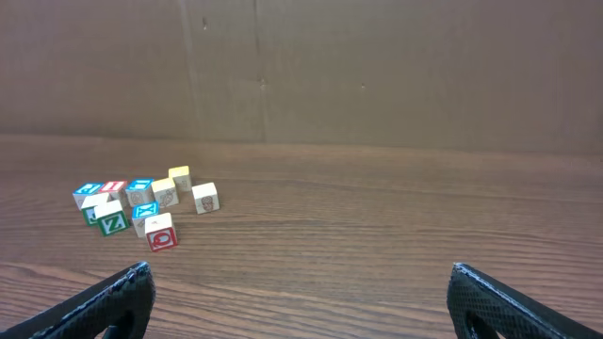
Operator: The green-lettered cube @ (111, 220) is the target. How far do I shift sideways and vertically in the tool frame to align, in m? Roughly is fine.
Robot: left by 0.24 m and down by 0.15 m
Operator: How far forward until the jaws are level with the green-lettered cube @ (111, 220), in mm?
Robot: 250 mm
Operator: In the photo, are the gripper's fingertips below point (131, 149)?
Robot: yes
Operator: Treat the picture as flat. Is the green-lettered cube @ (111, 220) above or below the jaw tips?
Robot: above
